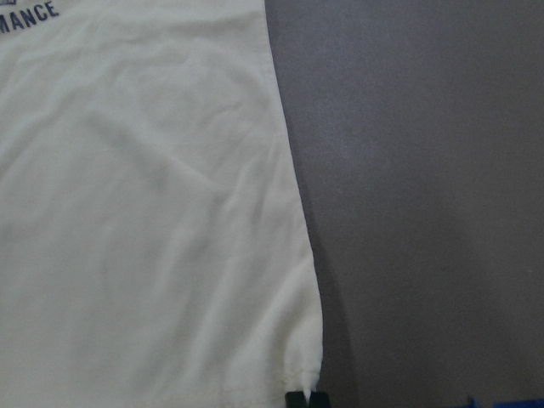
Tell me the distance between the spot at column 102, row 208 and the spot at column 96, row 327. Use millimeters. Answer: Approx. 55 millimeters
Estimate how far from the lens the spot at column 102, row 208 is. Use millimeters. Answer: Approx. 189 millimeters
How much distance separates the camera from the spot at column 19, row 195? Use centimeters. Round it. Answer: Approx. 19 centimeters
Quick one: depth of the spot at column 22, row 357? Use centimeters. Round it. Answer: Approx. 16 centimeters
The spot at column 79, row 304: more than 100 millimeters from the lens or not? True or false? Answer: True
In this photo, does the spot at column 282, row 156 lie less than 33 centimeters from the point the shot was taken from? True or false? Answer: True
